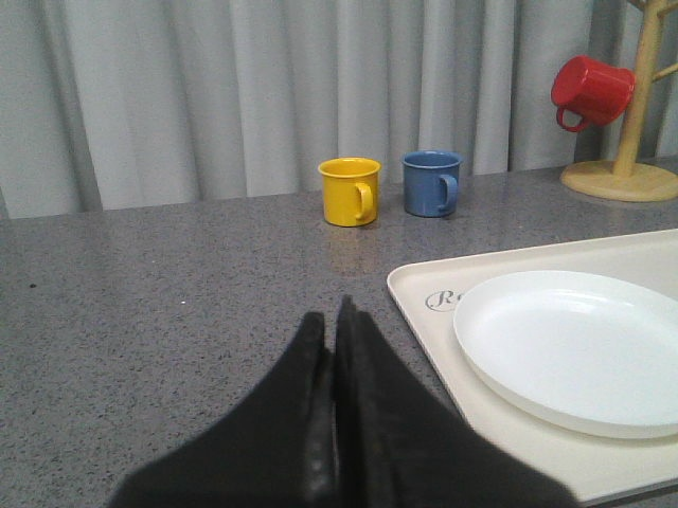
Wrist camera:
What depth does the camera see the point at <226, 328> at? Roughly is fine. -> Estimated at 17 in.
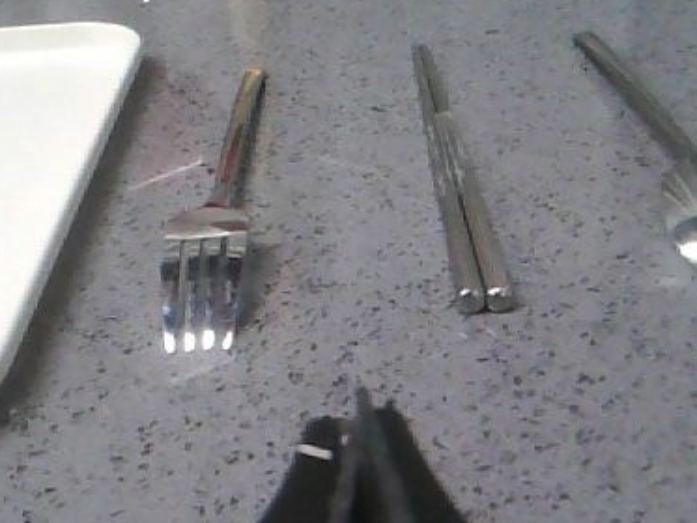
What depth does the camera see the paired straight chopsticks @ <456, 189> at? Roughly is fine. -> Estimated at 11 in.
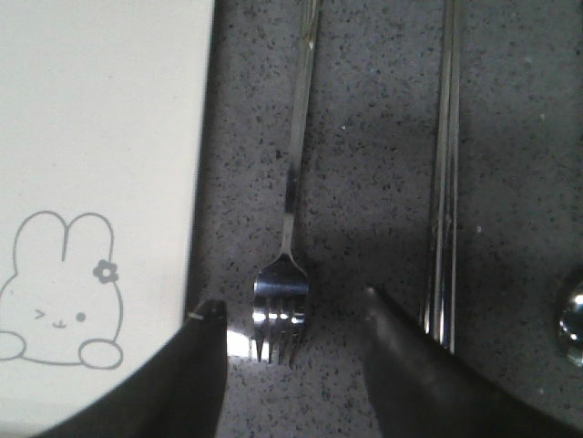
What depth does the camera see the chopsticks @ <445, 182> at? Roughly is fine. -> Estimated at 9 in.
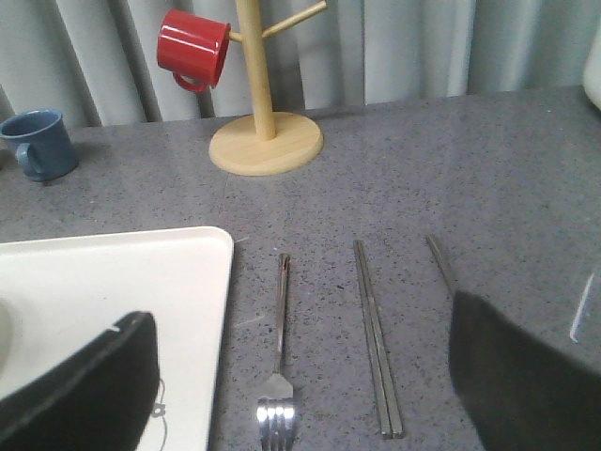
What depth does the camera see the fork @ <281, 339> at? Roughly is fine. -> Estimated at 14 in.
